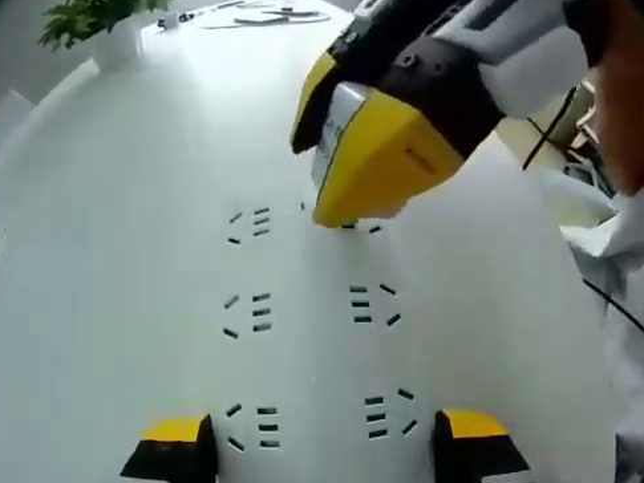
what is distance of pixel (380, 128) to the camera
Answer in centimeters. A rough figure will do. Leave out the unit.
7

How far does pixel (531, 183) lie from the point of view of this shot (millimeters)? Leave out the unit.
221

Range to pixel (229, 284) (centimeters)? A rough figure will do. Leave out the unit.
12

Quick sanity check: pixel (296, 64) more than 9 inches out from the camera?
Yes.

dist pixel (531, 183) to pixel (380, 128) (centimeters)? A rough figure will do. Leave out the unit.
25

